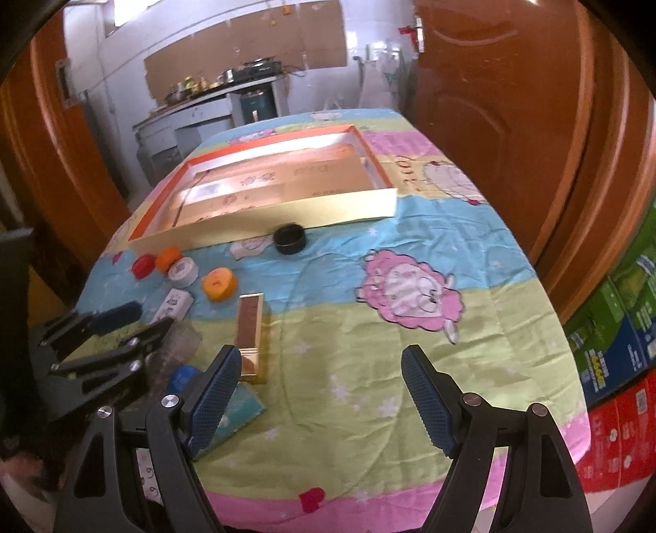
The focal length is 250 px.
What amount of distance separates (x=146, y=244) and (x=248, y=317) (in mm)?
175

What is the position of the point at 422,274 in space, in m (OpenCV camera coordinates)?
(0.077, -0.005, 0.188)

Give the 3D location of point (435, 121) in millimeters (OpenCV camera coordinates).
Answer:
(431, -614, 764)

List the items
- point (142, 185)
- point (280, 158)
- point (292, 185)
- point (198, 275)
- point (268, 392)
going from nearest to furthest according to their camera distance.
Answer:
point (268, 392) → point (198, 275) → point (292, 185) → point (280, 158) → point (142, 185)

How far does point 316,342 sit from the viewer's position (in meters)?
0.16

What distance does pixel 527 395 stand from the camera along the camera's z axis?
0.11 m

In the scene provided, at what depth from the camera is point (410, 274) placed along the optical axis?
18.9 centimetres

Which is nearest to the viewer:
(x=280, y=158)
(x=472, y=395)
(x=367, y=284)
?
(x=472, y=395)

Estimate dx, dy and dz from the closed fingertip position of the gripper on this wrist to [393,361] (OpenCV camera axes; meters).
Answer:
(0.042, 0.013, 0.018)

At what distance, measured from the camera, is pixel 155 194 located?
37.2 centimetres

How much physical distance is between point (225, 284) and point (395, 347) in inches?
5.36

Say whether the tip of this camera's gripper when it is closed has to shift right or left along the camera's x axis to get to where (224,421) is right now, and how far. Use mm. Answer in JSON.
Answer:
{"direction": "left", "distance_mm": 59}

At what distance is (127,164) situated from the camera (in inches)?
75.87

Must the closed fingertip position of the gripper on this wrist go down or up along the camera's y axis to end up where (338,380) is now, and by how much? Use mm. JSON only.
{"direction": "down", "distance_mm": 23}

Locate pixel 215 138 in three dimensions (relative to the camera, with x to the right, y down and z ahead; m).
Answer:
(-0.299, -0.394, 0.572)

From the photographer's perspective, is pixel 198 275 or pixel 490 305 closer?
pixel 490 305

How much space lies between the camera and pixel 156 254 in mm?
242

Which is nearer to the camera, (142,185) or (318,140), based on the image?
(318,140)

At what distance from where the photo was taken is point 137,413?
61 millimetres

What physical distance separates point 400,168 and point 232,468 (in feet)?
1.19

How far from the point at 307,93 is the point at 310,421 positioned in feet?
7.16

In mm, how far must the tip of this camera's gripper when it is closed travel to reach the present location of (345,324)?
42

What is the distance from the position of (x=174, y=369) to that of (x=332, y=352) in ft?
0.37

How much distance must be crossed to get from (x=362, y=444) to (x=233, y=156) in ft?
1.43

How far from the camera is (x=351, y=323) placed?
16.7 cm

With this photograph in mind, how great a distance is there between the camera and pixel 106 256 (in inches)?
10.64

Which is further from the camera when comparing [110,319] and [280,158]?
[280,158]
